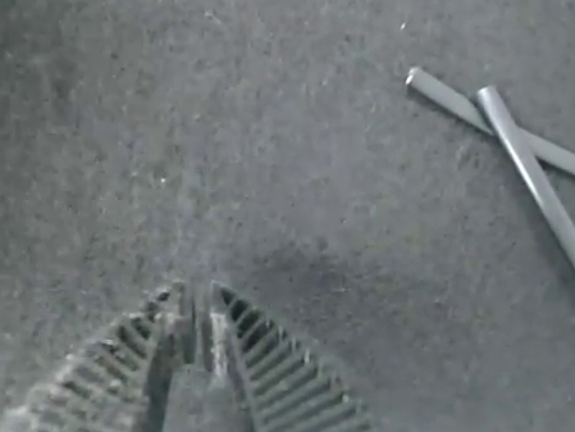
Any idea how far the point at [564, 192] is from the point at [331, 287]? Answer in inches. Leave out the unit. 2.5
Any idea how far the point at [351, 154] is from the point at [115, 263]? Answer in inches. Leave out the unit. 2.6
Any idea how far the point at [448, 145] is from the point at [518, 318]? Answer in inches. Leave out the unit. 1.9
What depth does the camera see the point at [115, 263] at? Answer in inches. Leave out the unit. 5.7
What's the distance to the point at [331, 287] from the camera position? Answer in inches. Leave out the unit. 5.9
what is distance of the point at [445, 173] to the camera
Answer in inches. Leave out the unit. 6.0
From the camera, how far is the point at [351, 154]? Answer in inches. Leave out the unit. 5.9
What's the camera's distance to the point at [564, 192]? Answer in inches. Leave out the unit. 6.0
